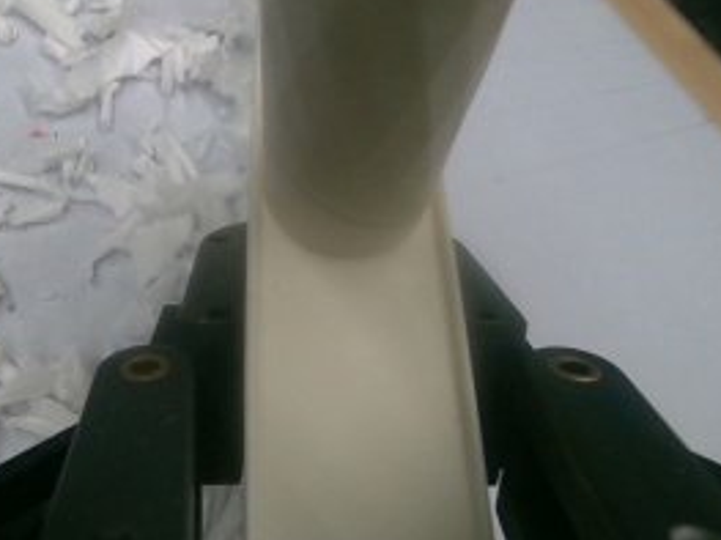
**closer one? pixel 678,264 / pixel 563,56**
Pixel 678,264

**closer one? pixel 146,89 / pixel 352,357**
Pixel 352,357

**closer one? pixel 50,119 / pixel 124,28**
Pixel 50,119

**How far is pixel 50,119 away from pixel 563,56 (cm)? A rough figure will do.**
24 cm

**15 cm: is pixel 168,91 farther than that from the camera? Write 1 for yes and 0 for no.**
1

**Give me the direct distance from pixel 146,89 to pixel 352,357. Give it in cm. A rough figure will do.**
16 cm

